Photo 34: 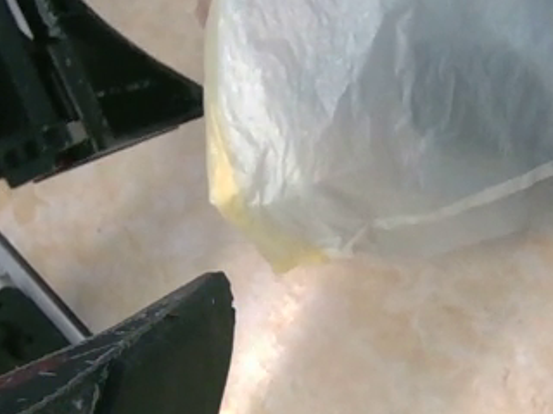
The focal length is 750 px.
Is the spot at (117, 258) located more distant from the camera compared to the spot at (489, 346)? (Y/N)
Y
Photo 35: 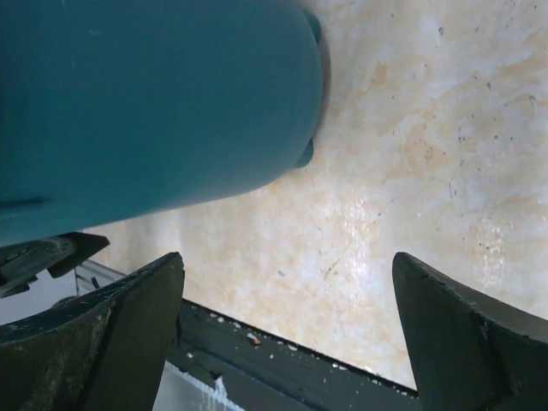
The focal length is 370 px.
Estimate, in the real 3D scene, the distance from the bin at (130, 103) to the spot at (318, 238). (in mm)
236
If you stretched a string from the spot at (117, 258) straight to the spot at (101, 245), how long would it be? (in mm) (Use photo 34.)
19
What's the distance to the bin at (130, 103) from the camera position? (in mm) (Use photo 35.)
192
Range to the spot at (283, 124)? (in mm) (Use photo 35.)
289
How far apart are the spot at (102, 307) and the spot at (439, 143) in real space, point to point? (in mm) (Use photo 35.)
269
